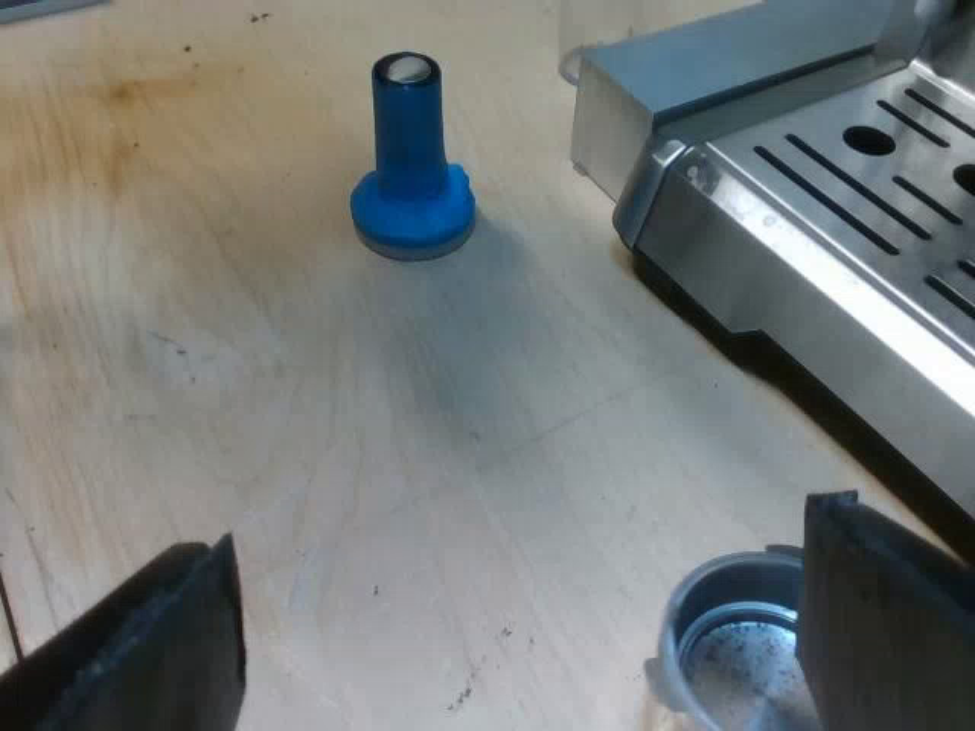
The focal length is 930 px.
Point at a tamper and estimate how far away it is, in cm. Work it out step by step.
Position in the image: (410, 153)
Edges: (375, 64), (426, 257)
Apparent size = √((426 − 375)² + (257 − 64)²) = 200 px
Physical size ≈ 7.5 cm
Depth = focal length × physical size ÷ apparent size = 930 × 7.5 ÷ 200 = 34.9 cm
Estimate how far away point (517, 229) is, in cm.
39.1
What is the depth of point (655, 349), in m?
0.346
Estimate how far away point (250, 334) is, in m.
0.342
